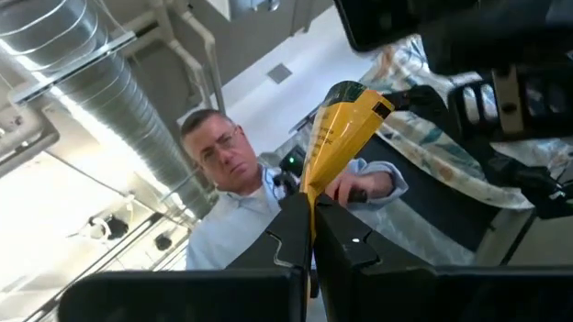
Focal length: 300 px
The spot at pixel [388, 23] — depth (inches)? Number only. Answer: 6.8
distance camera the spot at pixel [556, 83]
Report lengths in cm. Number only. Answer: 14.2
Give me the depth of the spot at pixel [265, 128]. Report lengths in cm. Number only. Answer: 337.3
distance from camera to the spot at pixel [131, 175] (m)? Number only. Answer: 3.301
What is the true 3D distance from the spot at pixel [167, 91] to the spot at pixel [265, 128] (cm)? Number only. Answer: 109.1
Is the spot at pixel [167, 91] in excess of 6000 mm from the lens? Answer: no
